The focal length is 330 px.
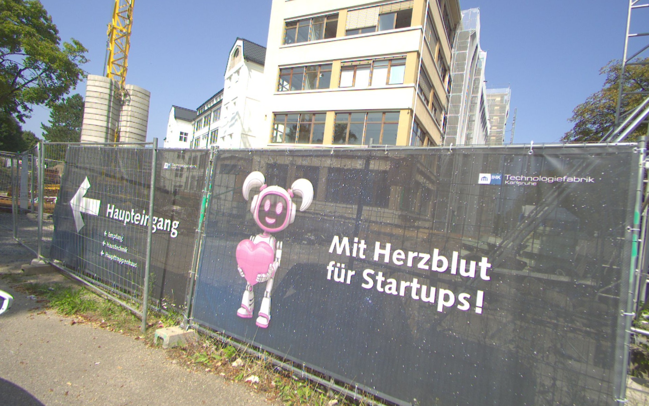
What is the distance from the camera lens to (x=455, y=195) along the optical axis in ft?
7.41

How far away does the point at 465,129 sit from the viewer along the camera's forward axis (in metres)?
2.20

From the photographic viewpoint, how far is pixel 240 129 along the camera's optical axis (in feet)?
129

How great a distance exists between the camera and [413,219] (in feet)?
7.83

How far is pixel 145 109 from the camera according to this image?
749 inches

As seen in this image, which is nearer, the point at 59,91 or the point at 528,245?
the point at 528,245

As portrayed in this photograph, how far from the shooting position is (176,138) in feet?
252

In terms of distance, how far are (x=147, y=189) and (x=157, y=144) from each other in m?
0.76

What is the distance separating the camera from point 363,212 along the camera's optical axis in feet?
8.55

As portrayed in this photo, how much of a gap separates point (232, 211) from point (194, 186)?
0.73m

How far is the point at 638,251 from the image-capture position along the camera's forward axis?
1.76m

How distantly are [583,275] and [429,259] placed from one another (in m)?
0.85

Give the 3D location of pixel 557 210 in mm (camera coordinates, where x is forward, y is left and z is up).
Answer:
(1972, -1371, 7)

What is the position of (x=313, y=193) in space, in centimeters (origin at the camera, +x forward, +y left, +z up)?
(287, 11, 16)

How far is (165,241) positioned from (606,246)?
3.92 m

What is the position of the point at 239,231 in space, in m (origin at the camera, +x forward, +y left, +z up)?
(3.27, 0.84, -0.19)

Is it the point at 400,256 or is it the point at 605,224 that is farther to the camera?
the point at 400,256

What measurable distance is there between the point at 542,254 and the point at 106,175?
4.93m

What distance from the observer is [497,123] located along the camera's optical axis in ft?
6.96

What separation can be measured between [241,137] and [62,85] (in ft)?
72.7

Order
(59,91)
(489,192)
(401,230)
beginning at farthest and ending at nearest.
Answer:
(59,91)
(401,230)
(489,192)

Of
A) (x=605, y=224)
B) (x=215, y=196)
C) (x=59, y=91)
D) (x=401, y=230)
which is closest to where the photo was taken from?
(x=605, y=224)

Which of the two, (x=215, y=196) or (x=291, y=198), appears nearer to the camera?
(x=291, y=198)
